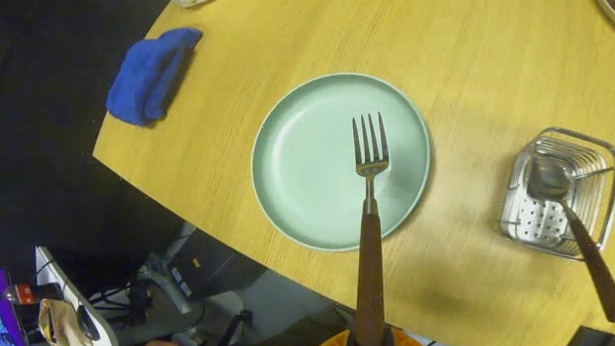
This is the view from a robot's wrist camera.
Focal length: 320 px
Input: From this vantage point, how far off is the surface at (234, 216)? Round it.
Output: Approx. 0.42 m
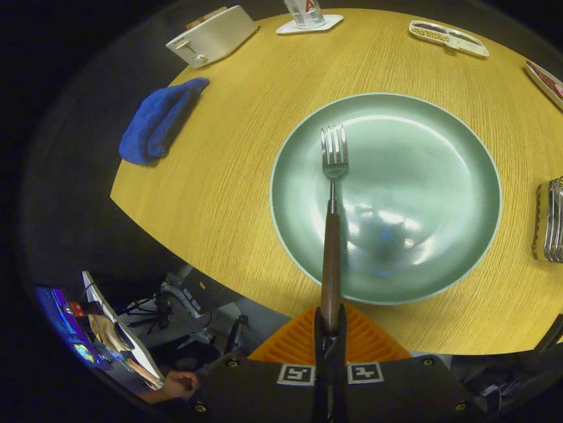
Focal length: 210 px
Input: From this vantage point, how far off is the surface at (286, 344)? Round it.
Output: Approx. 0.09 m
